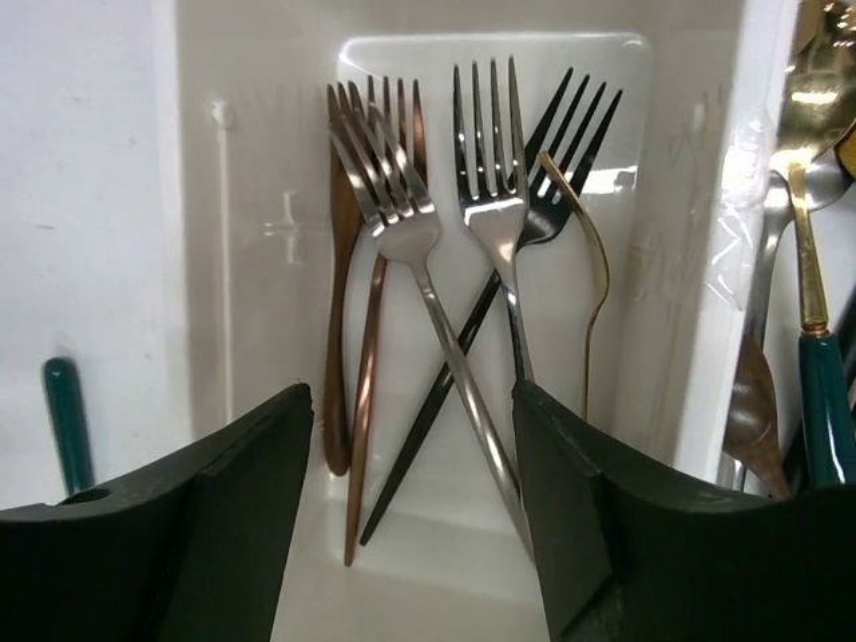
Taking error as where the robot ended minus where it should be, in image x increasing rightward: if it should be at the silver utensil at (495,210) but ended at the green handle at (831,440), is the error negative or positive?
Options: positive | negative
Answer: positive
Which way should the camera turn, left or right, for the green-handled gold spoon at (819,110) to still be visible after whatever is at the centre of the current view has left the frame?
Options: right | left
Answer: right
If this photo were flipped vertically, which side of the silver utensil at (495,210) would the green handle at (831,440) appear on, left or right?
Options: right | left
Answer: right
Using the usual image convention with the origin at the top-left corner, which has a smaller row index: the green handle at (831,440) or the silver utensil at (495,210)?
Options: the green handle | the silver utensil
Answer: the silver utensil
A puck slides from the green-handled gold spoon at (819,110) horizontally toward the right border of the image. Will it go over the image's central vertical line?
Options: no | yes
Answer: no
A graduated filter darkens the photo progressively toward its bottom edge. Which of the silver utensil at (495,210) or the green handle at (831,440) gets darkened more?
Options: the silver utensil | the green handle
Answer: the green handle
